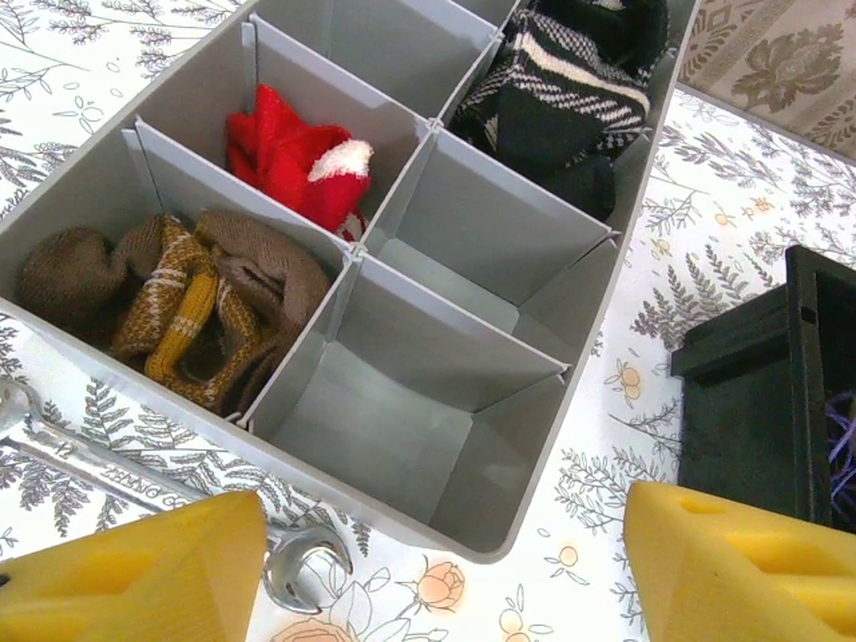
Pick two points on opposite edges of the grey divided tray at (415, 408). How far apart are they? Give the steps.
Actual size ≈ 16.3 cm
Edge pixels: (124, 109), (609, 294)
Size in the image = √((609 − 124)² + (294 − 109)²) = 519 px
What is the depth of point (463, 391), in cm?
20.8
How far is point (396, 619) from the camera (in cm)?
19.6
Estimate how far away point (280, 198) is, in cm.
17.0
